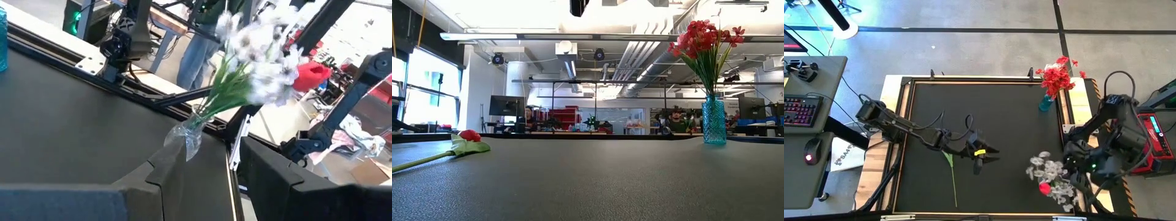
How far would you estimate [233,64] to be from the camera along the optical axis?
27.1 cm

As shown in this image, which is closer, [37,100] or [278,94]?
[278,94]

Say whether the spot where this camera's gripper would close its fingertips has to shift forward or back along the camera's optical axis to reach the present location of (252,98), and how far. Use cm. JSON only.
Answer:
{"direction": "forward", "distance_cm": 17.4}

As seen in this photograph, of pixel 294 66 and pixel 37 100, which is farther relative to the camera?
pixel 37 100

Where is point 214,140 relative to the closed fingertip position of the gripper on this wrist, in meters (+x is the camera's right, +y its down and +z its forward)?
(0.038, 0.060, 0.442)

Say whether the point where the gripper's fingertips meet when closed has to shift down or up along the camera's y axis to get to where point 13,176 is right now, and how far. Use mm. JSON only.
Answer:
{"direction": "down", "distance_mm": 68}

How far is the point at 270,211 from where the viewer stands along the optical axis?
0.072m

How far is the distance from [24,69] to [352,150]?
2794 mm

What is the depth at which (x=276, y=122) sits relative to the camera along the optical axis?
123.55 inches

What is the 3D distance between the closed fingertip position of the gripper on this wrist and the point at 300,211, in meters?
0.058

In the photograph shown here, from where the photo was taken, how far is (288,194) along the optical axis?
0.060 meters

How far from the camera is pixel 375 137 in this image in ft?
6.868

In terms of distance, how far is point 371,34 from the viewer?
414.3 cm

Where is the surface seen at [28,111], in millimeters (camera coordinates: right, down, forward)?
(-298, 0, 346)

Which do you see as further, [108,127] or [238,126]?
[238,126]

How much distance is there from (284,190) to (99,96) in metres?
0.476

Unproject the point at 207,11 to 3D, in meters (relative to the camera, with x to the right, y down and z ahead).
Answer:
(0.076, -0.767, 1.514)

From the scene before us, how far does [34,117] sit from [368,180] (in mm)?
3787

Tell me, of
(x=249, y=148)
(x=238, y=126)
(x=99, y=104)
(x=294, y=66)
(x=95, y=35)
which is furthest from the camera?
(x=95, y=35)

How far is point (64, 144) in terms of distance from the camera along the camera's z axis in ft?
1.100

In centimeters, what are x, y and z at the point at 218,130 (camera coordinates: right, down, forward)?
(6.2, 5.4, 56.7)

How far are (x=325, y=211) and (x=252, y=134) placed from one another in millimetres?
626

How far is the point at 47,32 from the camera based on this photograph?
0.539 m

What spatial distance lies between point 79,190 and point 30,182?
1.076 feet

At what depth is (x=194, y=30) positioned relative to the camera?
1.523 metres

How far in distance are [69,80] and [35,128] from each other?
6.27 inches

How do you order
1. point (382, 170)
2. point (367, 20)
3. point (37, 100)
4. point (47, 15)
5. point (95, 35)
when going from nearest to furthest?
point (37, 100), point (95, 35), point (47, 15), point (382, 170), point (367, 20)
